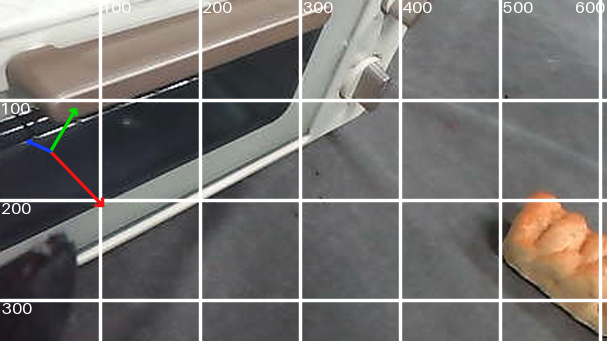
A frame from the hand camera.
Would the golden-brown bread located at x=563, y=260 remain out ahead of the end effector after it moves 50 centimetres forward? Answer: nope
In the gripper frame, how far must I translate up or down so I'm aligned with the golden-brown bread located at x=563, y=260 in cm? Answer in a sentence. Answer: Measured in the wrist cam image, the golden-brown bread located at x=563, y=260's vertical distance from the end effector's aim line is 20.8 centimetres down.
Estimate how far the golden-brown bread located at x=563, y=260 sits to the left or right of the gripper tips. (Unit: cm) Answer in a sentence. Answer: The side offset from the fingertips to the golden-brown bread located at x=563, y=260 works out to 14.3 centimetres to the right.
